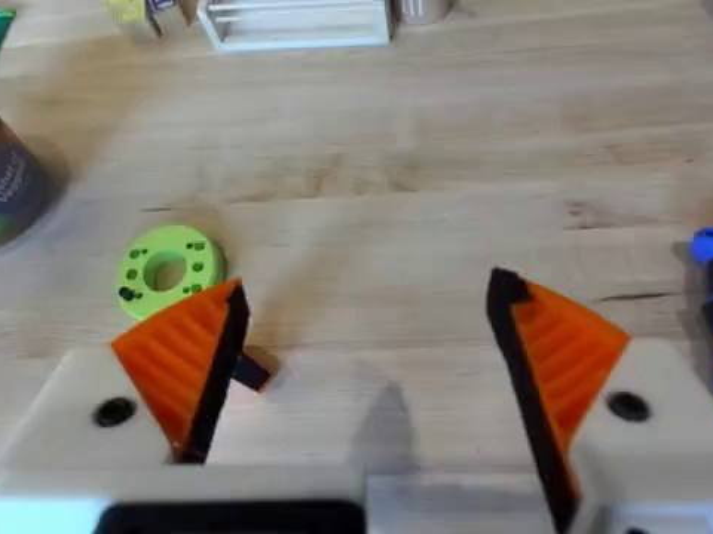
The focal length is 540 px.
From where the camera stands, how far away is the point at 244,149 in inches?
20.27

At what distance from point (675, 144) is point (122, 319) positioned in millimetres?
487

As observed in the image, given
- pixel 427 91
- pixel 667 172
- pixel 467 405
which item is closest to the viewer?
pixel 467 405

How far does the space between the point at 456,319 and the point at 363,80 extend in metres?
0.258

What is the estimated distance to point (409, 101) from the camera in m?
0.509

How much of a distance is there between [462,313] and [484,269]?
0.137 feet

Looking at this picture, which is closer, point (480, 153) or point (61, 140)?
point (480, 153)

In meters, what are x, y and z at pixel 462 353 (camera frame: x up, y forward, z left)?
(-0.065, 0.408, -0.079)

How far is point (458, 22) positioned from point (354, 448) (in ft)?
1.367

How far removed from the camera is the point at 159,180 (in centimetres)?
51.4

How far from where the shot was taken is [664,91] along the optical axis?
1.559ft

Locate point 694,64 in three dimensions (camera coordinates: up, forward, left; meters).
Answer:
(0.181, 0.481, -0.301)

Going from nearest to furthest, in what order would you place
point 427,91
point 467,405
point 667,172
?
point 467,405 → point 667,172 → point 427,91

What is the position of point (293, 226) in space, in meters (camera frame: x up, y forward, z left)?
(0.036, 0.473, 0.055)

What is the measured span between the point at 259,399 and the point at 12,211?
28.8 centimetres

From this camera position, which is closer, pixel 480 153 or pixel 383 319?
pixel 383 319

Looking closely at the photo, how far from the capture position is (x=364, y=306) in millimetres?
434

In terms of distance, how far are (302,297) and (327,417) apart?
0.099 meters

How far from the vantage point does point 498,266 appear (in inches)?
17.00

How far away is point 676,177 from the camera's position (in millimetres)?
440

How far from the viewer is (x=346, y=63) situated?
0.540m

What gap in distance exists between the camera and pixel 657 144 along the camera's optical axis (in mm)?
455

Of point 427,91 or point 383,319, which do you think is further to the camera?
point 427,91
